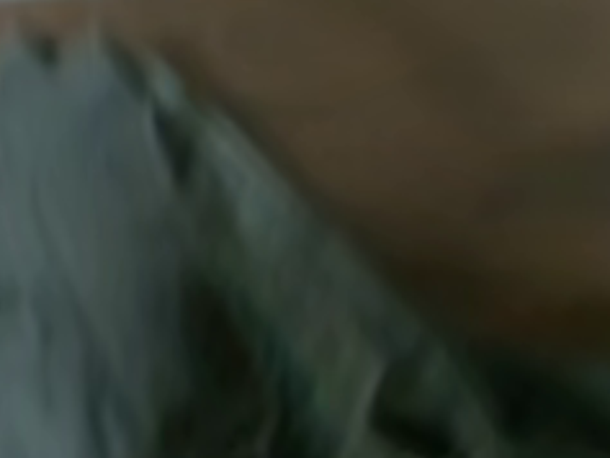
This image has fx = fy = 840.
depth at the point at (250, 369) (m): 0.244
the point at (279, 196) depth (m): 0.272
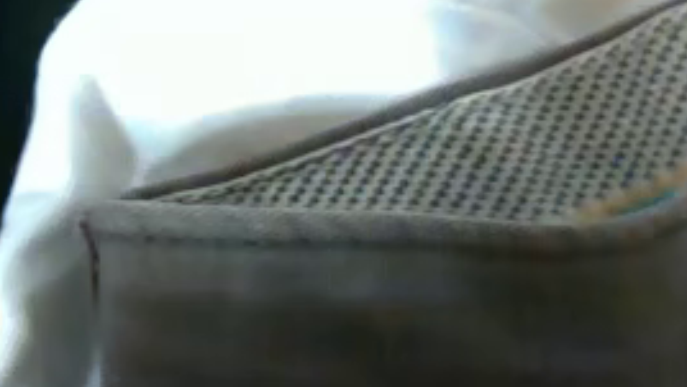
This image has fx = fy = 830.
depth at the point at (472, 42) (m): 0.102
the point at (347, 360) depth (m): 0.076
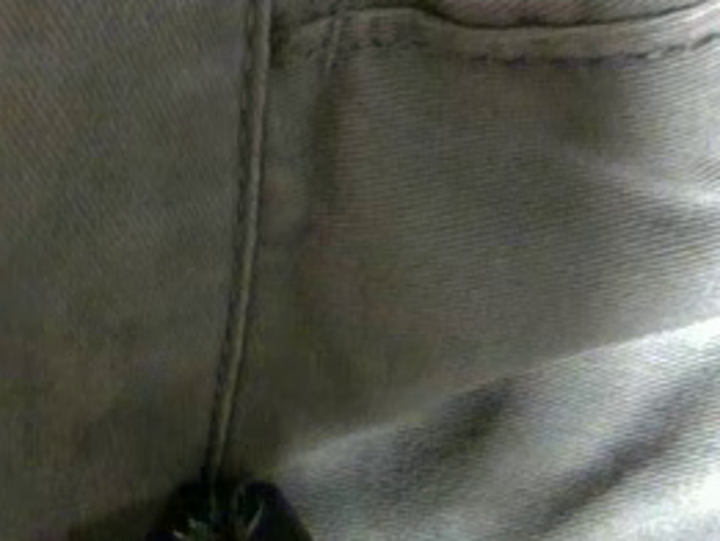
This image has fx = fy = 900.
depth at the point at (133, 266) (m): 0.096
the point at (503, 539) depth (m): 0.125
